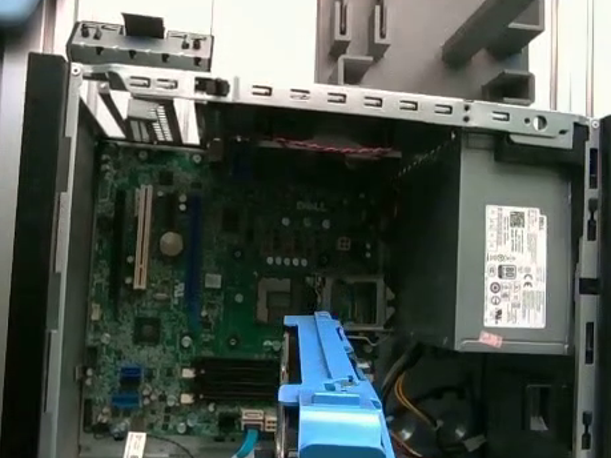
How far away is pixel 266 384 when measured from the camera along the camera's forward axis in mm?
438

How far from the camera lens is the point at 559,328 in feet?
1.105

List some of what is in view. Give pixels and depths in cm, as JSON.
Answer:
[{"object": "disk", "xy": [336, 442], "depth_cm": 10.8}]

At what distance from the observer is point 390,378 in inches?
17.70

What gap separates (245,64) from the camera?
0.487 m

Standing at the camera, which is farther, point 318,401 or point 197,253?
point 197,253

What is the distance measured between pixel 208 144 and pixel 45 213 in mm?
177

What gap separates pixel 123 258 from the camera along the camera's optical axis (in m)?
0.433

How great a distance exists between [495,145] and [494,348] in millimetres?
129

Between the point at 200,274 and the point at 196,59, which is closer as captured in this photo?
the point at 196,59

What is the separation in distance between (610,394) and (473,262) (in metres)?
0.118

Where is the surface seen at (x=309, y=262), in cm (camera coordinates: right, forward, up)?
(0.3, 45.9, -3.0)

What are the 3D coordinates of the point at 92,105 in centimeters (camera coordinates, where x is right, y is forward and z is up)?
(-15.1, 37.6, 8.7)

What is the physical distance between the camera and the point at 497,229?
0.338 m

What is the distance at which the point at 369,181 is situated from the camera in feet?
1.555

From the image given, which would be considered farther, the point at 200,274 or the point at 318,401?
the point at 200,274

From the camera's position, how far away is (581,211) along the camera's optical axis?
33.9cm

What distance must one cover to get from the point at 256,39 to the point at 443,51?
176 millimetres
